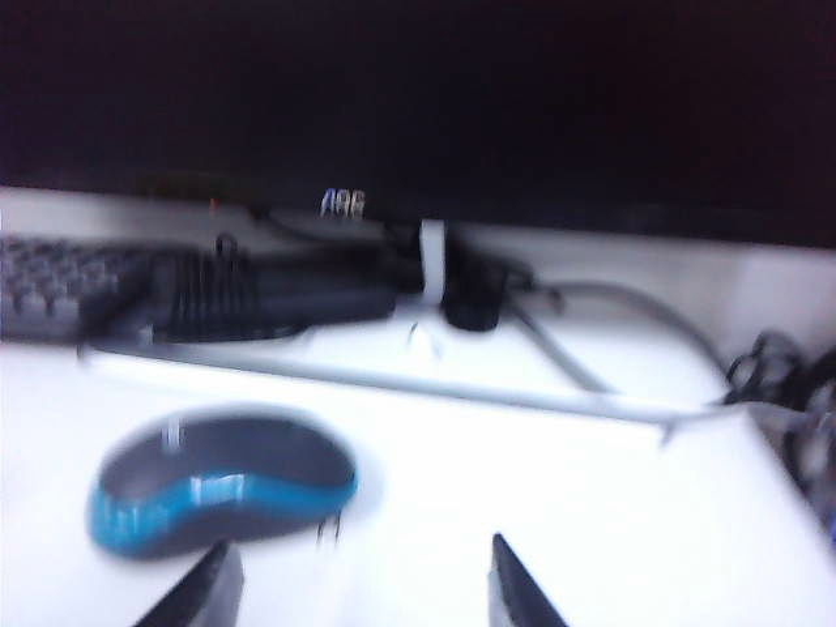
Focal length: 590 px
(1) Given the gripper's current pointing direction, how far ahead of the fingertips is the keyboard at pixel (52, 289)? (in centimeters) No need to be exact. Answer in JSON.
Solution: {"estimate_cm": 24}
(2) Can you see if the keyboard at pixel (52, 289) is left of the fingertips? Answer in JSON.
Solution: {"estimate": true}
